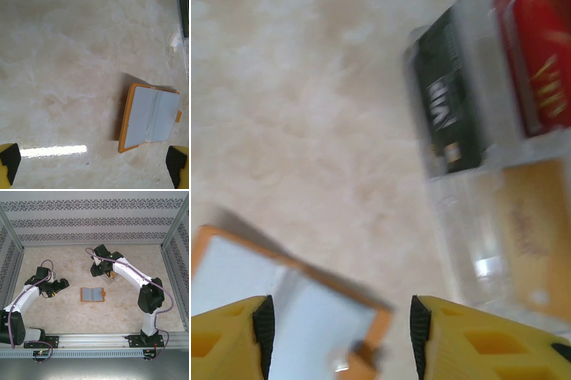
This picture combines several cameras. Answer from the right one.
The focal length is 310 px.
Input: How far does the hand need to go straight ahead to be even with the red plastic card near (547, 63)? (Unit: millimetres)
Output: 102mm.
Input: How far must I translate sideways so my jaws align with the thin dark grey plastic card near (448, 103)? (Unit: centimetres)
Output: 6.7cm to the right.
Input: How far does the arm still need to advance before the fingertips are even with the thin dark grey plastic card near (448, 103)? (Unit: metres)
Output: 0.129m.
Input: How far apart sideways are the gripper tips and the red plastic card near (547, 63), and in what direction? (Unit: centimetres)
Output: 10.6cm to the right.
